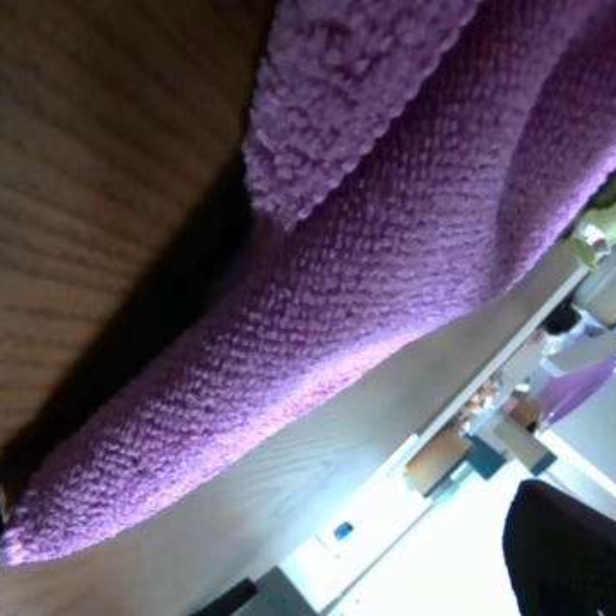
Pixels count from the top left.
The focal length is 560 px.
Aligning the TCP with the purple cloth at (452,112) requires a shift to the right.
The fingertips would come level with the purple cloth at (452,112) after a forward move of 0.9 cm.
